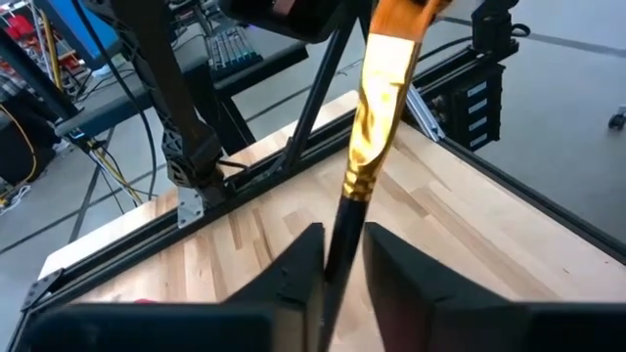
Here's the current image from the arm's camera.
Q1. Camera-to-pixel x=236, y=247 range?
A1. It's 0.497 m away.

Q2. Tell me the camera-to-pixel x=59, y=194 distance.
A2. The depth is 3.173 m.

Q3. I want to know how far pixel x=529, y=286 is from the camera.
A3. Roughly 0.313 m.

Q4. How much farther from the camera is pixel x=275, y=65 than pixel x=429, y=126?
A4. It's 0.423 m deeper.

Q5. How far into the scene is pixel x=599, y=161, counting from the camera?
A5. Around 1.400 m.

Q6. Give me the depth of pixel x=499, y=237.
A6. Its depth is about 0.361 m.

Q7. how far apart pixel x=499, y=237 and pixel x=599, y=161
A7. Straight line: 1.488 m.

